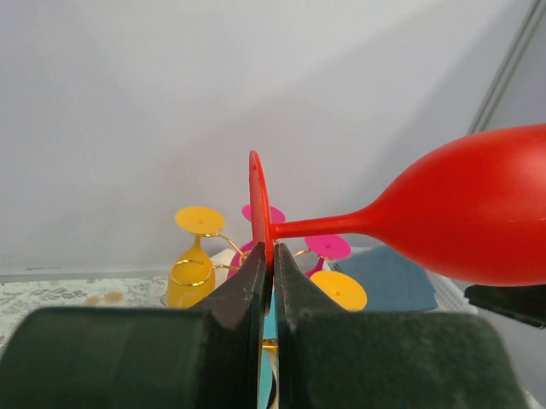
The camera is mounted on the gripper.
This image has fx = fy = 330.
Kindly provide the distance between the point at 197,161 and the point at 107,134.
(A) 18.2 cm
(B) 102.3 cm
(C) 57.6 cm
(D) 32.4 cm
A
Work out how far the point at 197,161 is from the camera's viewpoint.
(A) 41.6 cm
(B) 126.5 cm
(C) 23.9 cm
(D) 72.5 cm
D
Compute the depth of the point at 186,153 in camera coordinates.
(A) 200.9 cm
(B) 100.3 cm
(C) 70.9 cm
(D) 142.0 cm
C
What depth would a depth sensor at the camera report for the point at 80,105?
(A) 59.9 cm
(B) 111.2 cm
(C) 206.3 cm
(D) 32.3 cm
A
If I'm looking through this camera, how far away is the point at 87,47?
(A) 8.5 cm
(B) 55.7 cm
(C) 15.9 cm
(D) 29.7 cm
B
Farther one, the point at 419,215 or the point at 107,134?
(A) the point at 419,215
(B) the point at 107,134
B
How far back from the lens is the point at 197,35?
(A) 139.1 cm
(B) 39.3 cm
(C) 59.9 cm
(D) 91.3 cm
C
